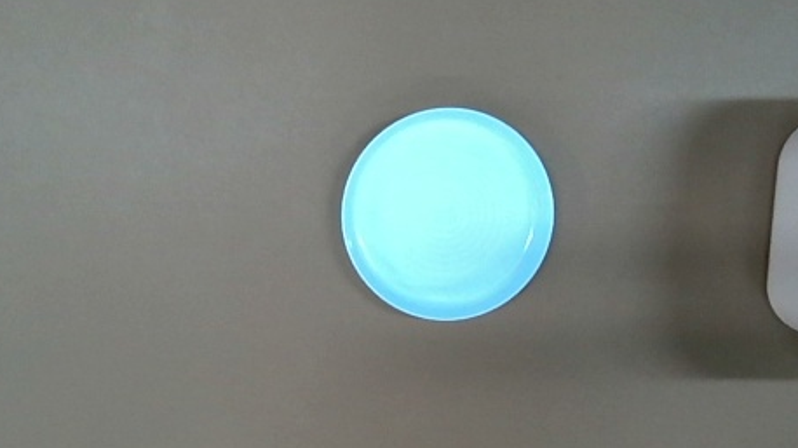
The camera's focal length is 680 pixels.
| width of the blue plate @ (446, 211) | 188 millimetres. |
